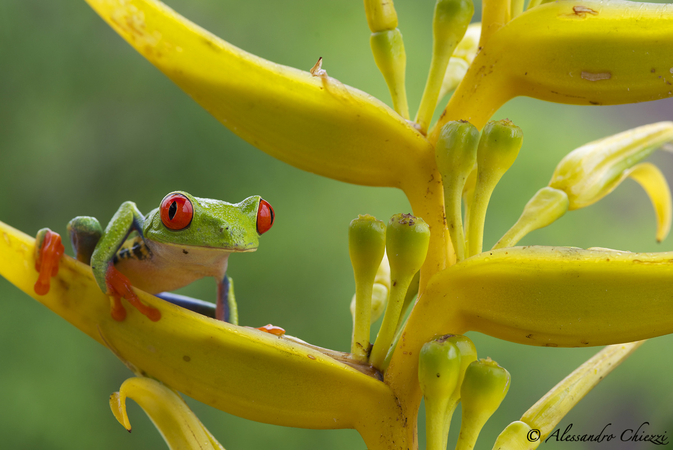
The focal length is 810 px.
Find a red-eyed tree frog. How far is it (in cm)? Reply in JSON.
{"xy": [160, 248], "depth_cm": 19.6}
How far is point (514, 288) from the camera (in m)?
0.15
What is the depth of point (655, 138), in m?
0.22
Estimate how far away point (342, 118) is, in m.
0.17
